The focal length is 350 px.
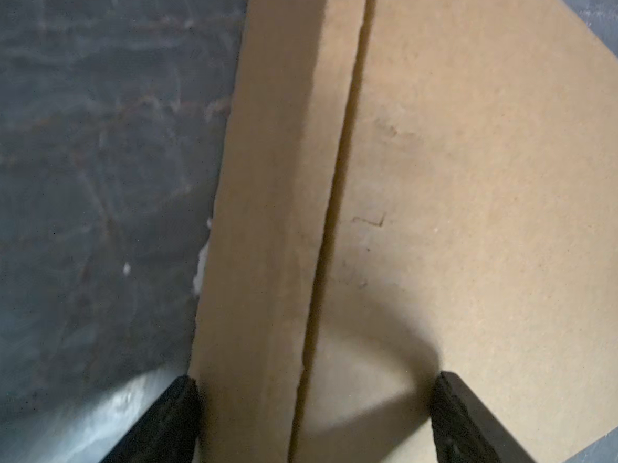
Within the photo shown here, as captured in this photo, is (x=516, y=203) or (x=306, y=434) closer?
(x=306, y=434)

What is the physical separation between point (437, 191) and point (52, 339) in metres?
0.103

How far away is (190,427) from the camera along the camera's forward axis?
0.096 meters

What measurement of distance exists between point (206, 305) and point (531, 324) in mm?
111

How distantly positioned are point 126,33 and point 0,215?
0.165 ft

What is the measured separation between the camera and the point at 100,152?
9.0cm

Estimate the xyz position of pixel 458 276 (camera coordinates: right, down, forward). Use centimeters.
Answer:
(4.1, 1.1, 9.7)

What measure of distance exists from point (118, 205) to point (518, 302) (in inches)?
4.94

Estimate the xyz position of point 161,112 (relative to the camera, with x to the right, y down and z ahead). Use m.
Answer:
(-0.040, -0.031, 0.095)

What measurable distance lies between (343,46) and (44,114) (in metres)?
0.072

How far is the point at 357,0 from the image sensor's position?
6.4 cm

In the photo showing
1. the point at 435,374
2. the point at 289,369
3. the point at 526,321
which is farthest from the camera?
the point at 526,321

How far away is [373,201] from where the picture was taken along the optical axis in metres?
0.075

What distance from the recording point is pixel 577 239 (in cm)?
13.4

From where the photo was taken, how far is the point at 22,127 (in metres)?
0.081

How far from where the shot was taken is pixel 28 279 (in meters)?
0.089

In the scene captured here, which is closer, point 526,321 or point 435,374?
point 435,374

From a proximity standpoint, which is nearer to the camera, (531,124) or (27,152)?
(27,152)

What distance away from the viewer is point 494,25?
0.086 metres

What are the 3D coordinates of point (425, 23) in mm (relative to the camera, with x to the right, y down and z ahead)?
(26, -43, 73)

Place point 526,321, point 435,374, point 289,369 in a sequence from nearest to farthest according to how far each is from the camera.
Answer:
point 289,369 → point 435,374 → point 526,321

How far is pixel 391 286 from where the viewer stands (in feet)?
0.272

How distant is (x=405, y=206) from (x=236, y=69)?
64 mm
